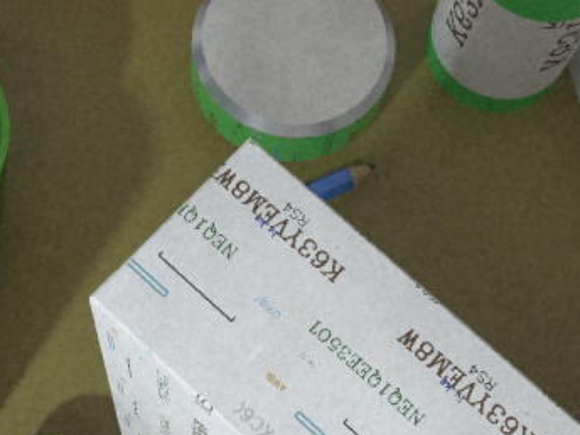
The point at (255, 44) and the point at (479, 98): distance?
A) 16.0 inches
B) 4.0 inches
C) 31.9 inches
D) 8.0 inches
B) 4.0 inches
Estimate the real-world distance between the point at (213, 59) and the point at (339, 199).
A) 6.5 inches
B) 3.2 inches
B) 3.2 inches
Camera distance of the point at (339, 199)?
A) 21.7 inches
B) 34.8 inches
A) 21.7 inches
